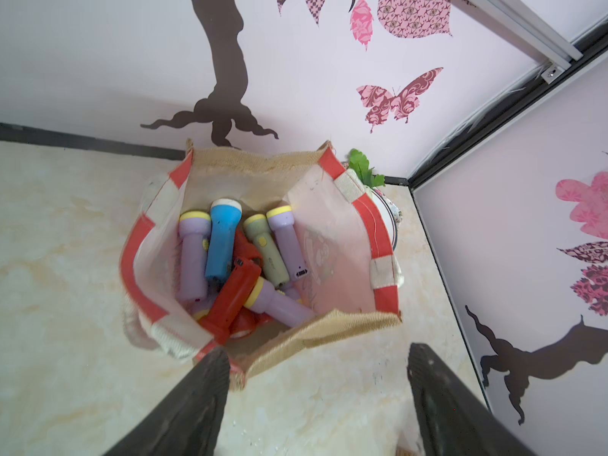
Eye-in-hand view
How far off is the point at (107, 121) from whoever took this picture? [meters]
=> 0.441
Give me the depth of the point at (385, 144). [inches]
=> 27.0
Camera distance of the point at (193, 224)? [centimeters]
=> 38.7
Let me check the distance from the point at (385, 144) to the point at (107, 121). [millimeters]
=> 611
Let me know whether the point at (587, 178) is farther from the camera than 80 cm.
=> nope
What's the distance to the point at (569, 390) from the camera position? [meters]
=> 0.522
